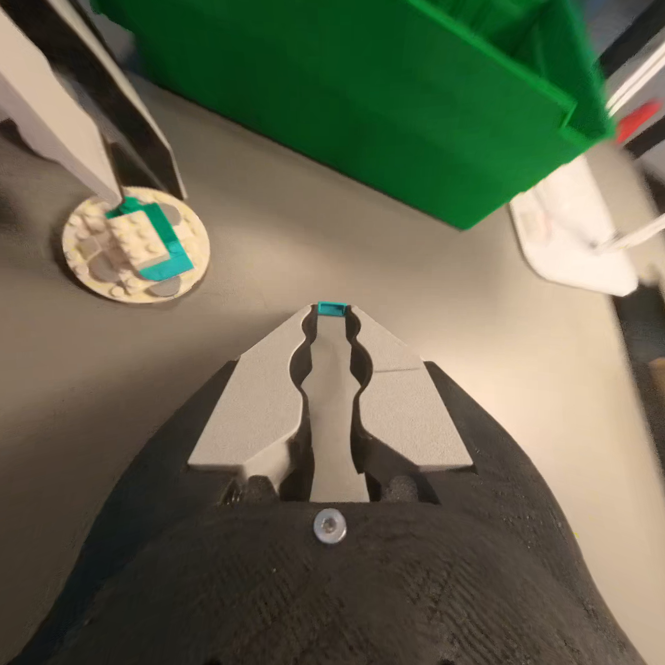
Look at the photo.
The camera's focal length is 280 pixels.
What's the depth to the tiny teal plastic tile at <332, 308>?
0.153 m
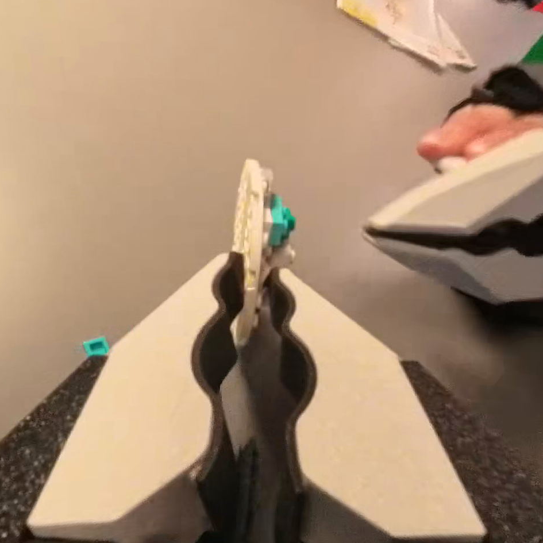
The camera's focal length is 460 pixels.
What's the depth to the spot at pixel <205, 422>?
0.078 m
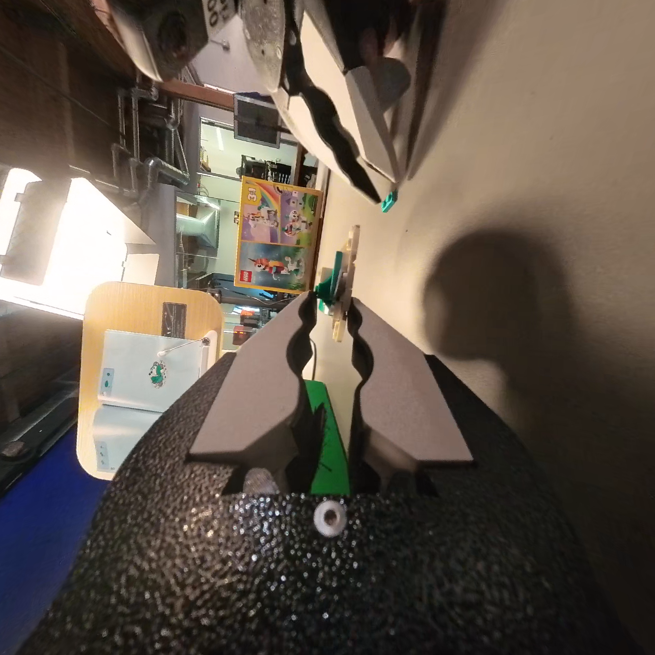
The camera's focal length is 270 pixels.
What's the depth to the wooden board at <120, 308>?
0.452 m
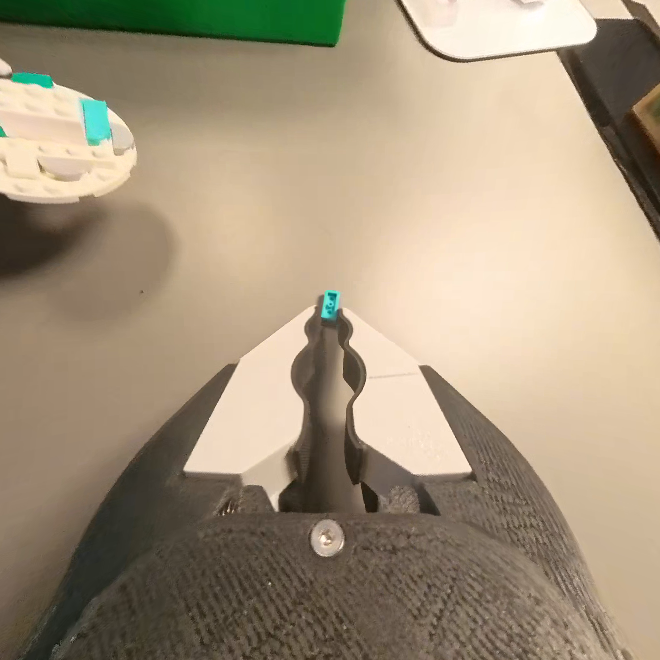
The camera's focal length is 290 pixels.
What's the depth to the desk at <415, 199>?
0.186 m
